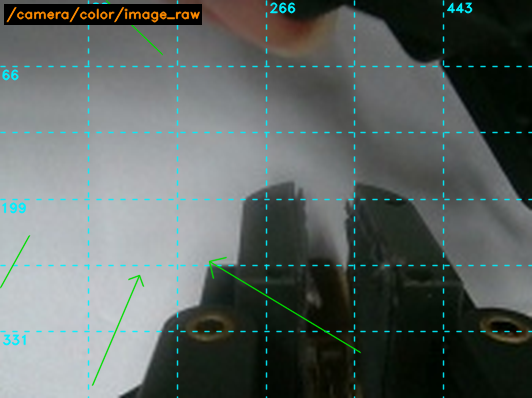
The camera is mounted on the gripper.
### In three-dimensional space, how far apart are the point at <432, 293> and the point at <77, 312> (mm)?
74 millimetres.

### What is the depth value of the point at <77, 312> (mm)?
114 millimetres.

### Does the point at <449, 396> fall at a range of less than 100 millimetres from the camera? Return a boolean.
True

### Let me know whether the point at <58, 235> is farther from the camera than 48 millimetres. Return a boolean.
True

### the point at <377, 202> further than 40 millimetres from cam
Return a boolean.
True

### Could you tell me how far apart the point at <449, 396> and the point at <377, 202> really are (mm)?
30 millimetres.

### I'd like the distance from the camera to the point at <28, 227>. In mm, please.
121 millimetres.

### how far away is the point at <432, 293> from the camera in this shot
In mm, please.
66 millimetres.

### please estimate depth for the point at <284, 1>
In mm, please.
67 millimetres.

